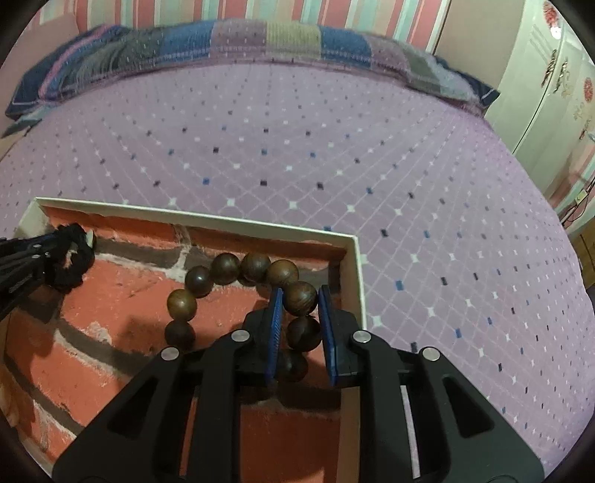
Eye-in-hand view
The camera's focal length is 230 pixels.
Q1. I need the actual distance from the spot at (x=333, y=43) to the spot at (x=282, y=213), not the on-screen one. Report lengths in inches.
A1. 25.8 inches

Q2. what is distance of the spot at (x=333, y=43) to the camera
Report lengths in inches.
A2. 19.8 inches

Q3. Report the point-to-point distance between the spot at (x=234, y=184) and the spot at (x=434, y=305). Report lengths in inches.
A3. 8.0 inches

